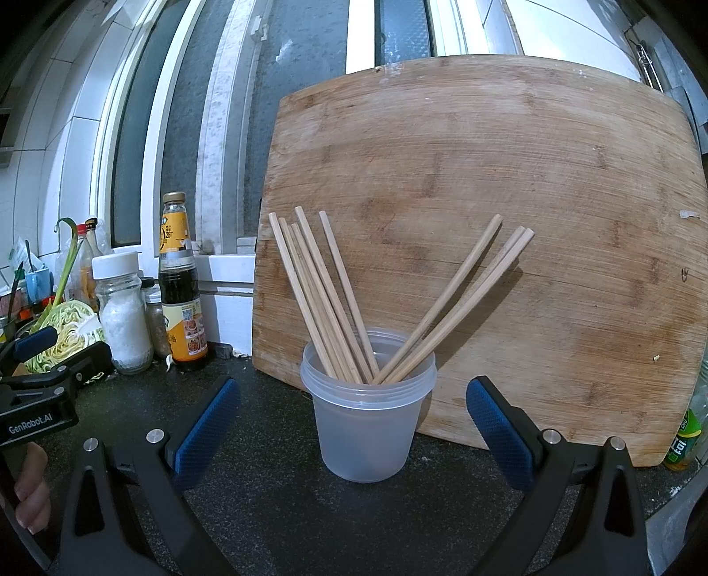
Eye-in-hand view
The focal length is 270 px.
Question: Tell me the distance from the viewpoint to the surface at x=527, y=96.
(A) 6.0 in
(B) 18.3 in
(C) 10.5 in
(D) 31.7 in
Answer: A

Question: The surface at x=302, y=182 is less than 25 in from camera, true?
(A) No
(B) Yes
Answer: B

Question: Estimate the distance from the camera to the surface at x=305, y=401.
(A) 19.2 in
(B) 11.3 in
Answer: B

